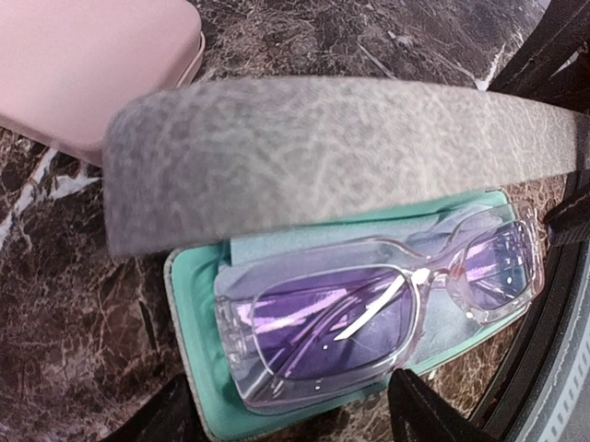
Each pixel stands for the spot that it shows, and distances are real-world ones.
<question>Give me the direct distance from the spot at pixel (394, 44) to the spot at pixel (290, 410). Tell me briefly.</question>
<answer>Around 7.4 in, point to point.</answer>
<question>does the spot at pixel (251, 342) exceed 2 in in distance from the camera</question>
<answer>yes</answer>
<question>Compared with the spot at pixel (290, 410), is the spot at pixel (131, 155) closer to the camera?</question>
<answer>yes</answer>
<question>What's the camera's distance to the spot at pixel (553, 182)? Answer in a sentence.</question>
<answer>The depth is 7.2 in.</answer>
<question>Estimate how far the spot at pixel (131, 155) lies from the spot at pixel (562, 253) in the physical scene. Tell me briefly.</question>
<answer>Somewhere around 10.4 in.</answer>
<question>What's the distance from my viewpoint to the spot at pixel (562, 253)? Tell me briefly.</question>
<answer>6.7 in, roughly.</answer>
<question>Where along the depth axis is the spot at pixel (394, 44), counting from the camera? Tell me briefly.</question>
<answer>About 6.2 in from the camera.</answer>
